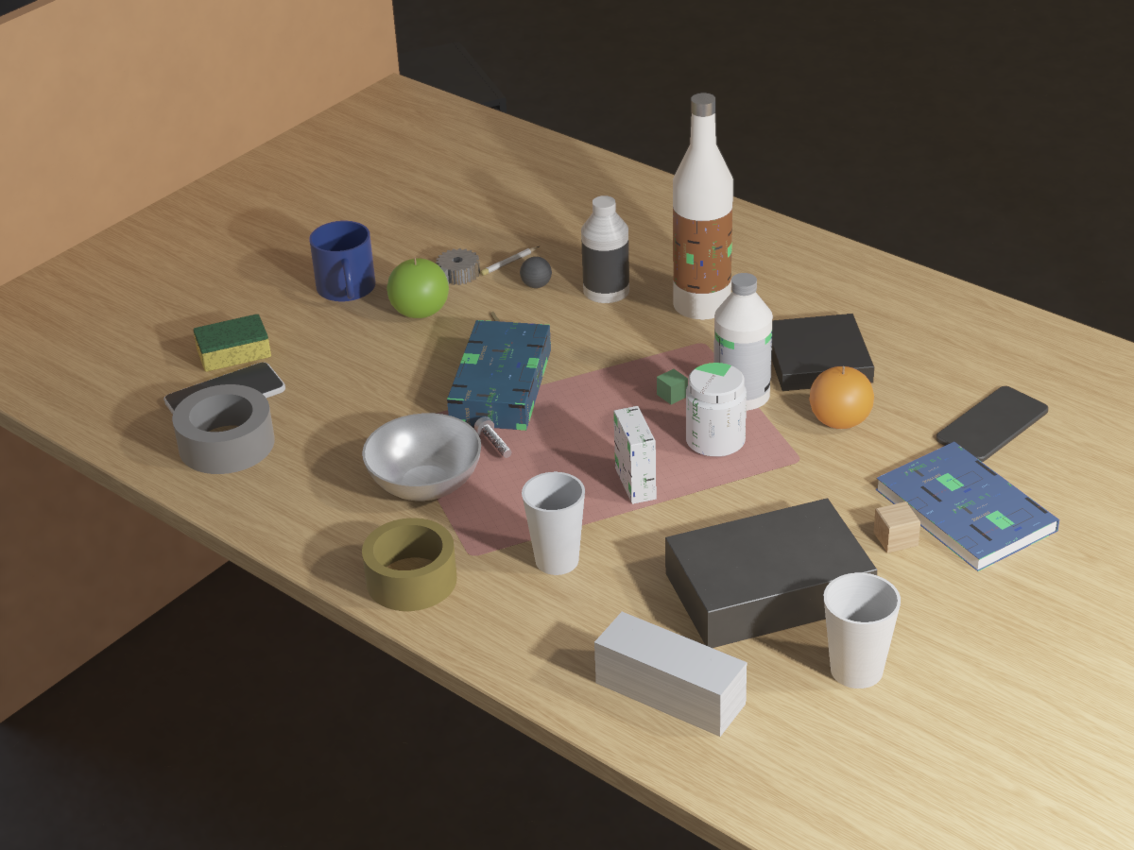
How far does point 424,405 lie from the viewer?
235.7 cm

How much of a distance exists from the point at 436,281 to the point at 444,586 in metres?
0.55

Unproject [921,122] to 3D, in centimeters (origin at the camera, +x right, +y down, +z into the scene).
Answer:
(80.9, -69.0, 433.3)

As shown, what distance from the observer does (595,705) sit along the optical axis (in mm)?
1937

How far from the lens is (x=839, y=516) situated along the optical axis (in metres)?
2.08

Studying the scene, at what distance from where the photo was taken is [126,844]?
2.72 meters

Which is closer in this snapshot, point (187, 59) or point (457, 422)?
point (457, 422)

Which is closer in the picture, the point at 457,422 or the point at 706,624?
the point at 706,624

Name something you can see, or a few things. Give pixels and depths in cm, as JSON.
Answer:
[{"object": "cube", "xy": [897, 527], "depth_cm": 208.4}, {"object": "book", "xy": [968, 505], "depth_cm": 213.6}]

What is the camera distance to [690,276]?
8.035 ft

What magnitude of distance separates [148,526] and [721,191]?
116.8cm

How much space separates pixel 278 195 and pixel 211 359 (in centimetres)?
44.1

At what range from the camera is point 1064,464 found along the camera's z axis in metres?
2.22

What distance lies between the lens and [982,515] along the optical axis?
2123mm

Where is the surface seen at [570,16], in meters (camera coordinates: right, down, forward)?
(0.008, -1.042, 4.847)

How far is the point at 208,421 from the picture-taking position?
7.626 ft

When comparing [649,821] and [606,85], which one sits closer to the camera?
[649,821]

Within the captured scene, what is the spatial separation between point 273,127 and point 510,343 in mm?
742
